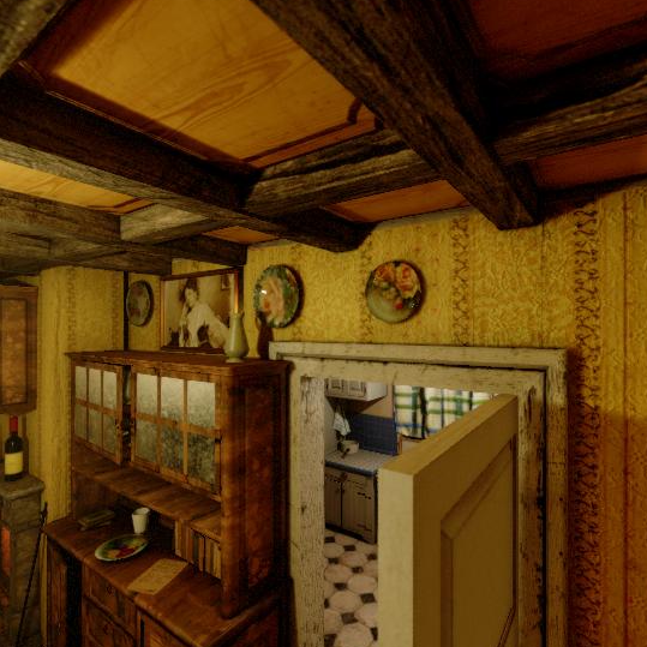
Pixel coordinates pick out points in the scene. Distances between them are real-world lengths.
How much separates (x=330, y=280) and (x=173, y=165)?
107 centimetres

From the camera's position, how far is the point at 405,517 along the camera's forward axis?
695 millimetres

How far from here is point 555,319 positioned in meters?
1.44

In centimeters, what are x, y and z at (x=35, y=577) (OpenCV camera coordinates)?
(-218, 194, 303)

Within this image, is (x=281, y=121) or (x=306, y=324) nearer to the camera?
(x=281, y=121)

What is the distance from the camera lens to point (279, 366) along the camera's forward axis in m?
2.17

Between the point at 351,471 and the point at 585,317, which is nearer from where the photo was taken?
the point at 585,317

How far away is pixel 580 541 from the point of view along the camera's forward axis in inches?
54.5

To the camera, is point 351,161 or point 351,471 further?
point 351,471

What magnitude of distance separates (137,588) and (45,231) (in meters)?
1.91

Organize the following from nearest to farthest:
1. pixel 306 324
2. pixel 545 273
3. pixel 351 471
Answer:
1. pixel 545 273
2. pixel 306 324
3. pixel 351 471

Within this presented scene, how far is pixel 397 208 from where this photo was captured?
170 centimetres

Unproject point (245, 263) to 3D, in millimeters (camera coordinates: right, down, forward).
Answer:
(-495, -386, 2512)

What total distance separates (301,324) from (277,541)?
4.04ft

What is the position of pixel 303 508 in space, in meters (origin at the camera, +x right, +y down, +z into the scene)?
(-0.11, 1.06, 2.20)

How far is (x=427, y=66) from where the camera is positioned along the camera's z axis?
0.60 metres

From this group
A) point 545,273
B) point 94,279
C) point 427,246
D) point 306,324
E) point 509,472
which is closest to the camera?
point 509,472

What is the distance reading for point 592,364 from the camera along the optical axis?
1369mm

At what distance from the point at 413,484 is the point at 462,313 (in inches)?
44.3

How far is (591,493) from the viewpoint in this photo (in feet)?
4.48

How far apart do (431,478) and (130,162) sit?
3.61 ft

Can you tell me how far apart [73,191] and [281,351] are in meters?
1.19

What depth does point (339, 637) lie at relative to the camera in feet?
9.63
